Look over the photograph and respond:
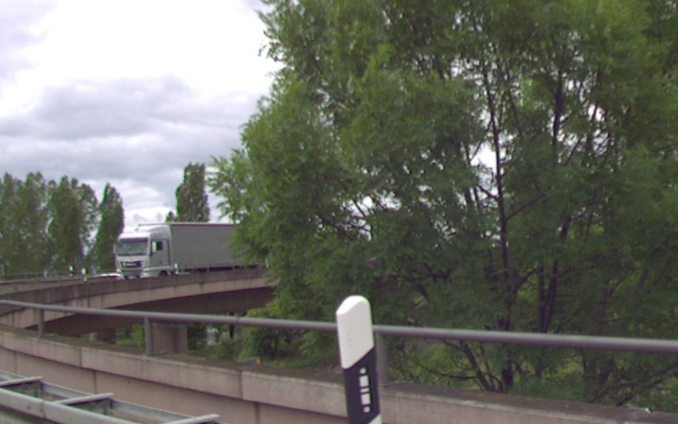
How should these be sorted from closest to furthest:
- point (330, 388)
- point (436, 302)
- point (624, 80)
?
point (436, 302), point (624, 80), point (330, 388)

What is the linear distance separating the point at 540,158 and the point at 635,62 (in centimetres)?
106

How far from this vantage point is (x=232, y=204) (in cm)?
1005

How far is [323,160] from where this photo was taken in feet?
23.0

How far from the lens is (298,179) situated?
7.12 meters

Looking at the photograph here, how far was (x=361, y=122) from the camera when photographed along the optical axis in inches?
291

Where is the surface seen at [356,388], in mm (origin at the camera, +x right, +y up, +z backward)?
(1296, -12007, -60062)

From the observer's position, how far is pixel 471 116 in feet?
22.1

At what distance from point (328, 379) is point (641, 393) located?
201 ft

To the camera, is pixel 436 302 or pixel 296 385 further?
pixel 296 385

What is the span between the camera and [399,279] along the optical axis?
23.1ft

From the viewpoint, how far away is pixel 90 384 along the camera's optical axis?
855 centimetres

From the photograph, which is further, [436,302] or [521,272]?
[521,272]

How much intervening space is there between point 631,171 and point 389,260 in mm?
2033

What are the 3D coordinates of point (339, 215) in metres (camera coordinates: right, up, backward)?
(0.02, -0.03, -7.38)

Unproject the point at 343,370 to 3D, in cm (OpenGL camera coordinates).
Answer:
(52, -1270, -7072)

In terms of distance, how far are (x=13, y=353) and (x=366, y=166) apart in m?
6.19

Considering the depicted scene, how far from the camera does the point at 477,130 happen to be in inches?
267

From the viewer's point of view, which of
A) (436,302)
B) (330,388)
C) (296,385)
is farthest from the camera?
(296,385)

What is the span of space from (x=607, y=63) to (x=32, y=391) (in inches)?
282

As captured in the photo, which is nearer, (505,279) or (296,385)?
(505,279)

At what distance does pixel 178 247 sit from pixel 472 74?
5079cm

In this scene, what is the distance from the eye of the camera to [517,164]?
711 cm
